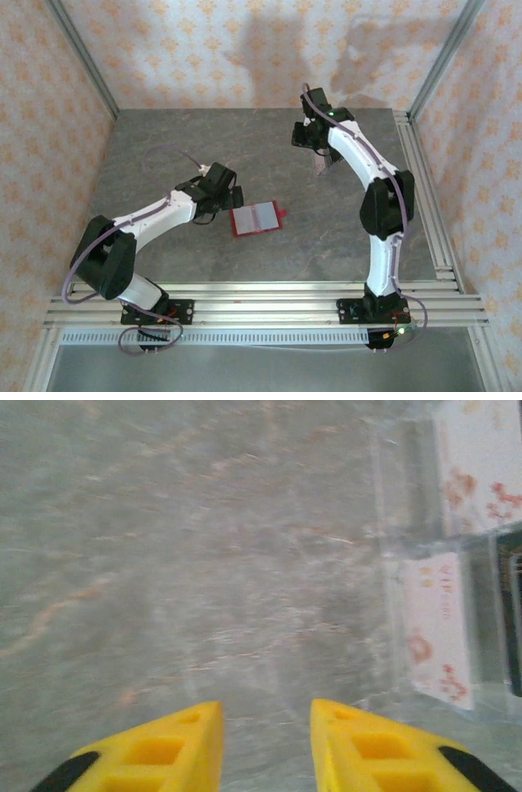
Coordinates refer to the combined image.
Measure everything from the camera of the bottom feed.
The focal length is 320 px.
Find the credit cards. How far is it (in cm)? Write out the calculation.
Pixel: (437, 628)
Endpoints: (429, 558), (442, 701)
Apparent size = √((442 - 429)² + (701 - 558)²) = 144 px
Actual size ≈ 8.7 cm
Depth = focal length × actual size / apparent size = 320 × 8.7 / 144 = 19.3 cm
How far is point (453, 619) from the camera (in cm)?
18.0
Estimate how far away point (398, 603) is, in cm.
22.6
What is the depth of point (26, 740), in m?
0.295
